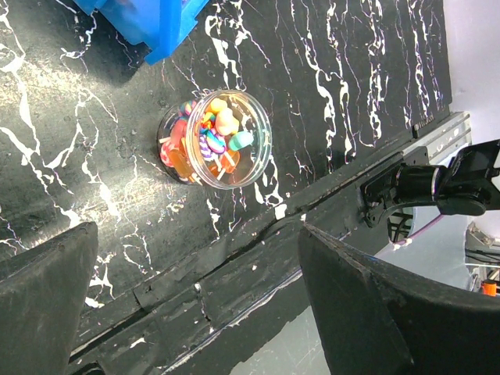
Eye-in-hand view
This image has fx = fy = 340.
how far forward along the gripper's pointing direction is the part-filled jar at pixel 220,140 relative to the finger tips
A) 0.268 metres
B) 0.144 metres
B
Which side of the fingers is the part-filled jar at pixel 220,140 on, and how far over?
0.019 metres right
